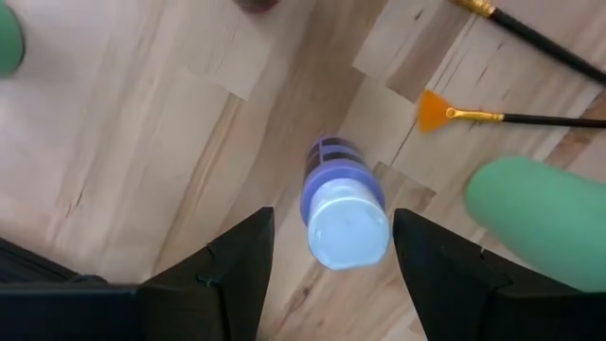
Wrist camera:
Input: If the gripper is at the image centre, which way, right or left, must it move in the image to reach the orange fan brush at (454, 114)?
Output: Right
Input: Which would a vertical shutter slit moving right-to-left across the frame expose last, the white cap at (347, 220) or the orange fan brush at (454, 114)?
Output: The white cap
